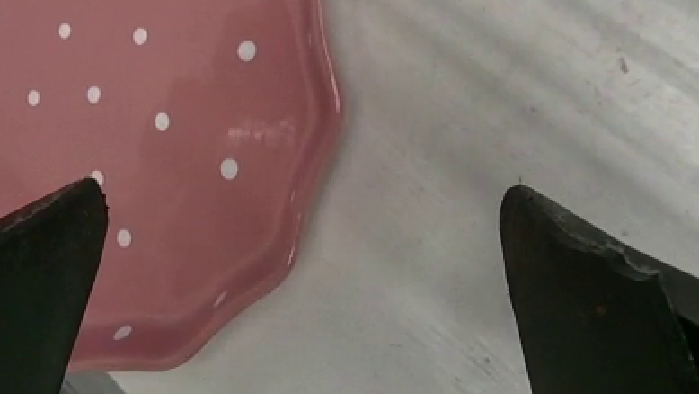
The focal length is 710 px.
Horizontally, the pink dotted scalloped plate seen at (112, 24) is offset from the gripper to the left.
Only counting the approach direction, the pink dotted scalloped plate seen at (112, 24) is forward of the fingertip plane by 11.4 centimeters.
